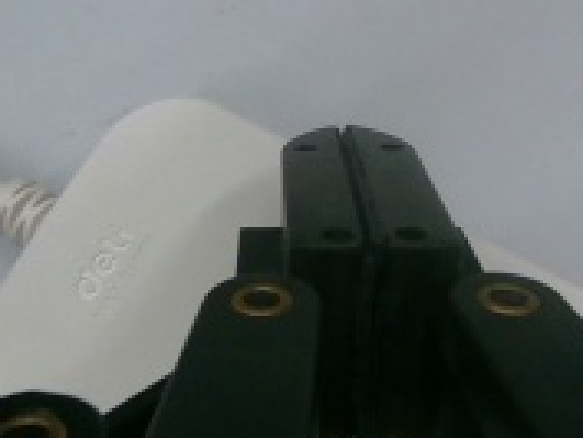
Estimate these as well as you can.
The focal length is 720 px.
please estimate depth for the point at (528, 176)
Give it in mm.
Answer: It's 156 mm away.
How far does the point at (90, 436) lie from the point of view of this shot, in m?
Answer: 0.061 m, roughly.
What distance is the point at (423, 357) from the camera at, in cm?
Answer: The point at (423, 357) sits about 8.7 cm away.
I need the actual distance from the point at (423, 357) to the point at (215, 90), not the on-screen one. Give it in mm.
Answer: They're about 102 mm apart.
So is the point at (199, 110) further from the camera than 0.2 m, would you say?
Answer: nope
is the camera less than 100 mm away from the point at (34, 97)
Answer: nope
